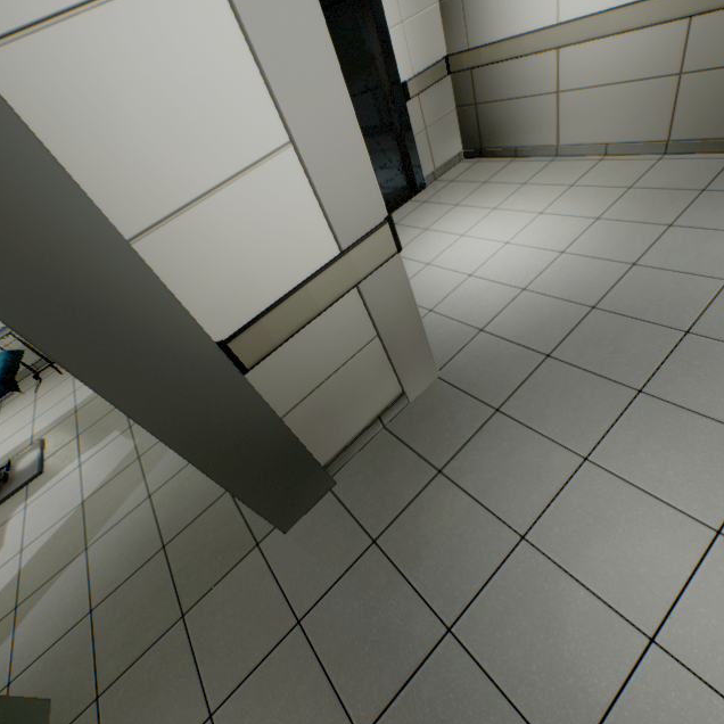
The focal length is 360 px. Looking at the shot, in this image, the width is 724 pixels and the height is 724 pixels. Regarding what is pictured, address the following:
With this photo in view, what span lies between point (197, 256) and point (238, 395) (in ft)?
1.89

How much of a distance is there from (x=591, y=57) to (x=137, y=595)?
541 cm

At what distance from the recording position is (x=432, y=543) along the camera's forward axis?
5.77 ft

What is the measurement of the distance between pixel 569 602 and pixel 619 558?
27 cm

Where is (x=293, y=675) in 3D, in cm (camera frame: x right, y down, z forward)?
(-30, 137, 159)

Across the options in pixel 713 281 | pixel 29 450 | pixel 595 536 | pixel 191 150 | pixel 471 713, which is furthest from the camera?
pixel 29 450

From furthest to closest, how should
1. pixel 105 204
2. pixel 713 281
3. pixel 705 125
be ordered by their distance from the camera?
pixel 705 125
pixel 713 281
pixel 105 204

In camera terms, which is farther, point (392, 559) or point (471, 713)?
point (392, 559)

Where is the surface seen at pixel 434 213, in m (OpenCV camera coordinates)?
(0.82, -1.69, 4.14)

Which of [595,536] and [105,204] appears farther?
[595,536]

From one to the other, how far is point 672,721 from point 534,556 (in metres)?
0.57

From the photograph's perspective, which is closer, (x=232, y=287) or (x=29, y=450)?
(x=232, y=287)

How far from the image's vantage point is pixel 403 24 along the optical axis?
12.3 ft

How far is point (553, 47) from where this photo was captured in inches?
132

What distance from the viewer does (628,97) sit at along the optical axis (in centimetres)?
324

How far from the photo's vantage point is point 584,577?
1.47 m

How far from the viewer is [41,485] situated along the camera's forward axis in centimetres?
324

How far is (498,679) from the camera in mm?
1356

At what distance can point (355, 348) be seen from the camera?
1955mm

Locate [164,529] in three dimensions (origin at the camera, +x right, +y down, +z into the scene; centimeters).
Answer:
(-130, 111, 240)

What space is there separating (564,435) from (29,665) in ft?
10.7

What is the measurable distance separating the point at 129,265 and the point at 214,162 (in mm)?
453

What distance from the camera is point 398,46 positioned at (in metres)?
3.82
